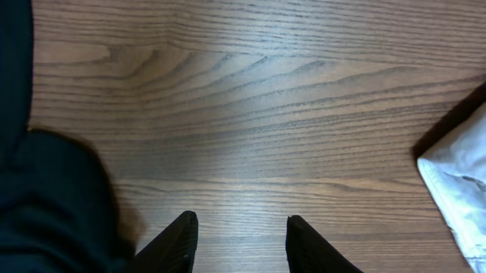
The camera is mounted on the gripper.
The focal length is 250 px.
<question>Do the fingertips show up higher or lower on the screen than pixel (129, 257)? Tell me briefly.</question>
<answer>In the image, the fingertips appear higher than pixel (129, 257).</answer>
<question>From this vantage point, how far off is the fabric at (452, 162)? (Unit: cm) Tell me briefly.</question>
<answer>The camera depth at the fabric at (452, 162) is 24.9 centimetres.</answer>
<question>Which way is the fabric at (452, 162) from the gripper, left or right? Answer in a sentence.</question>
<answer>In the photo, the fabric at (452, 162) is found to the right of the gripper.</answer>
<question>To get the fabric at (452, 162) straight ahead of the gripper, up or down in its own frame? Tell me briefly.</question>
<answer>It's down.</answer>
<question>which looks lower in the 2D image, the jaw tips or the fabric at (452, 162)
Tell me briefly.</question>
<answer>The jaw tips are lower in the 2D image.</answer>
